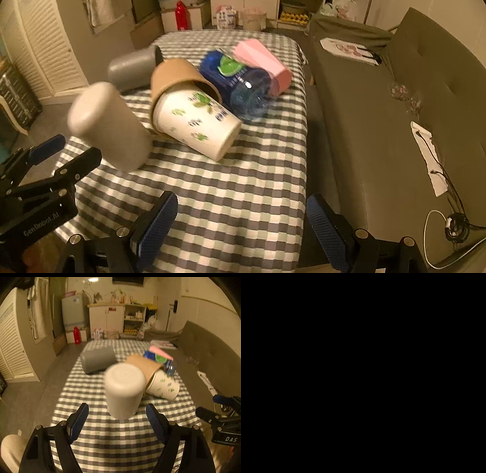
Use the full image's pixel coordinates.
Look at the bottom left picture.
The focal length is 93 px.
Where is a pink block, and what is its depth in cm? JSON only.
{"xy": [161, 352], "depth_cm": 29.8}
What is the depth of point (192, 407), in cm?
19.7
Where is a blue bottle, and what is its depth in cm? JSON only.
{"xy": [159, 360], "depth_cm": 24.8}
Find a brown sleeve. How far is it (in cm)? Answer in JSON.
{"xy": [144, 365], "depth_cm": 20.1}
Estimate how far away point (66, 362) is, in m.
1.231
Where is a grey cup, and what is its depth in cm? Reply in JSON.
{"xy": [97, 361], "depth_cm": 26.0}
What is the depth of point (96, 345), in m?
0.446
